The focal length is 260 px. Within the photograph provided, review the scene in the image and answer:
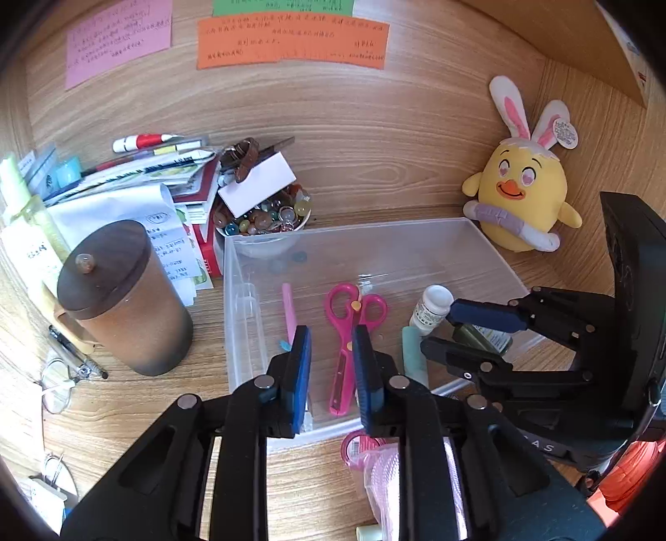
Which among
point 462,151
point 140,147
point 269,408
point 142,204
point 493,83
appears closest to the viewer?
point 269,408

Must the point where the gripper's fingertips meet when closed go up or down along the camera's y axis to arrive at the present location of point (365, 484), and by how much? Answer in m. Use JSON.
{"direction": "down", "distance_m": 0.101}

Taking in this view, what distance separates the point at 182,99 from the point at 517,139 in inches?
17.85

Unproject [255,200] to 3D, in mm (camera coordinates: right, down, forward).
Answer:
(-75, -67, 235)

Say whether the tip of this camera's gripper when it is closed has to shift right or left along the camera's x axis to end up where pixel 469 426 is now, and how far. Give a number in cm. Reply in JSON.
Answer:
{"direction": "right", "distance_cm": 4.0}

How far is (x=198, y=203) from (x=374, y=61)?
24.7 cm

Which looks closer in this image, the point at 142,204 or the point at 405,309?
the point at 142,204

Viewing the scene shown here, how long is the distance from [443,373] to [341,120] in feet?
0.98

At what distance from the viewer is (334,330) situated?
235 mm

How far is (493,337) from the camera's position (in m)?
0.17

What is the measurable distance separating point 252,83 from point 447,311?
0.975ft

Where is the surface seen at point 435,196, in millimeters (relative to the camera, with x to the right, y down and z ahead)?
(173, -124, 398)

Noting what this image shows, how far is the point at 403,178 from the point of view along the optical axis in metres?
0.36

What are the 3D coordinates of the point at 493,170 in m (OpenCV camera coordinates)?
(0.248, -0.154, 0.319)

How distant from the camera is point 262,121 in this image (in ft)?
0.81

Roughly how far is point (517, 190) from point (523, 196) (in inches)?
0.46

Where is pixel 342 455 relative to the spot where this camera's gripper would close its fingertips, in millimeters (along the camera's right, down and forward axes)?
(7, 100, 20)

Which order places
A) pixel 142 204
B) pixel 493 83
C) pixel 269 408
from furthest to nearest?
pixel 493 83, pixel 142 204, pixel 269 408

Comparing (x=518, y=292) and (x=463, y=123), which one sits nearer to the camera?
(x=518, y=292)

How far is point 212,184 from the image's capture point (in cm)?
20.3

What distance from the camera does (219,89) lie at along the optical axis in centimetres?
20.2

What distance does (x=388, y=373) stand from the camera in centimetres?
8.6

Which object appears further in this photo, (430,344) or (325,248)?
(325,248)

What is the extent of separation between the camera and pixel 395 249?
0.868 feet

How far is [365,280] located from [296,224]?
0.10 metres

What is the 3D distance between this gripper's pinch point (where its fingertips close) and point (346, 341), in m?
0.09

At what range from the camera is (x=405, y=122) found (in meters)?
0.29
